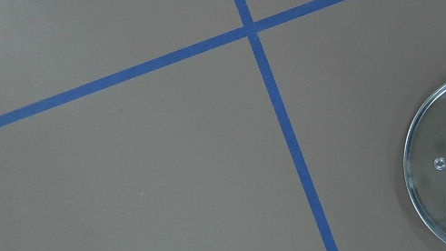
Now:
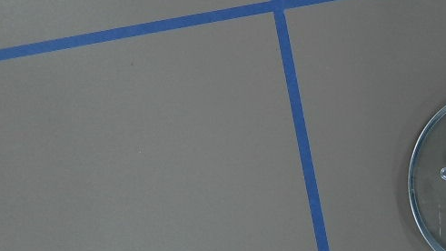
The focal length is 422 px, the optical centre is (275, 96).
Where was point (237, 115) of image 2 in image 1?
[230, 141]
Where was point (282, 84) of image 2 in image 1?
[268, 104]
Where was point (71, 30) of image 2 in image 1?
[58, 88]
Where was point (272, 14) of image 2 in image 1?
[246, 38]
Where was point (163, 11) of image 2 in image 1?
[142, 54]
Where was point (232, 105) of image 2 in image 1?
[224, 133]
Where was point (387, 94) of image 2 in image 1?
[370, 96]
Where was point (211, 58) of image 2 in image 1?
[195, 91]
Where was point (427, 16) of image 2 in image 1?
[396, 15]
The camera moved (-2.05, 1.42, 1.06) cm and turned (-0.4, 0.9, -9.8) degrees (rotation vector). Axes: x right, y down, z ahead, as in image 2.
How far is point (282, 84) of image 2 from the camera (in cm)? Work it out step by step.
Same point in image 1: (268, 104)
Lens distortion: small
With the camera's turn undone = (268, 104) rotated by (0.4, -0.9, 9.8) degrees = (260, 99)
Disparity in x = 260 - 282 = -22 px
Pixels from centre = 260 - 275 = -15 px
Depth = (focal length * move right - pixels from centre * move ahead) / disparity = (422 * (-2.05) - (-15) * 1.06) / (-22) = (-865.1 - (-15.9)) / (-22) = -849.2 / (-22) = 38.6 cm
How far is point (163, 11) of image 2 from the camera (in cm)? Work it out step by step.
Same point in image 1: (142, 54)
Lens distortion: small
With the camera's turn undone = (142, 54) rotated by (0.4, -0.9, 9.8) degrees = (144, 28)
Disparity in x = 144 - 163 = -19 px
Pixels from centre = 144 - 275 = -131 px
Depth = (focal length * move right - pixels from centre * move ahead) / disparity = (422 * (-2.05) - (-131) * 1.06) / (-19) = (-865.1 - (-138.86)) / (-19) = -726.24 / (-19) = 38.2 cm
